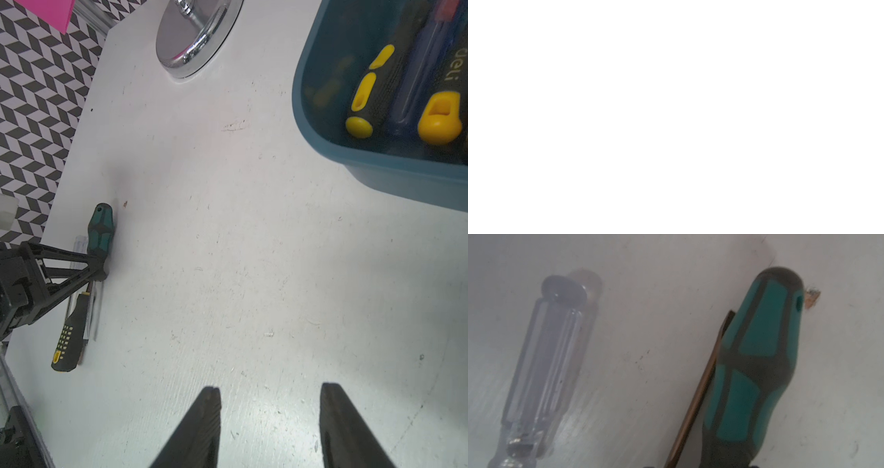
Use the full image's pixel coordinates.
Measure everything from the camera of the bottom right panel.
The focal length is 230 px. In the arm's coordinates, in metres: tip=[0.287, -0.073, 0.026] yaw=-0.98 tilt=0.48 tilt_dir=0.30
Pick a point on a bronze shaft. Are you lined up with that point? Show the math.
Bronze shaft: pixel (696, 393)
Where the gripper would land: (681, 455)
Error right in the picture: about 0.008 m
Error up in the picture: about 0.027 m
Picture right, in the arm's axes = (cos(yaw), sin(yaw)) = (cos(-0.98), sin(-0.98)) = (0.557, -0.830)
Picture up, in the arm's axes = (-sin(yaw), cos(yaw)) = (0.830, 0.557)
Move = error right * picture right + error up * picture up = 0.008 * (0.557, -0.830) + 0.027 * (0.830, 0.557) = (0.027, 0.008) m
New position = tip + move = (0.287, -0.073) + (0.027, 0.008) = (0.314, -0.065) m
Distance to move = sqrt(0.027^2 + 0.008^2) = 0.028 m
Lined up (within 0.02 m)? 0.028 >= 0.02, so no
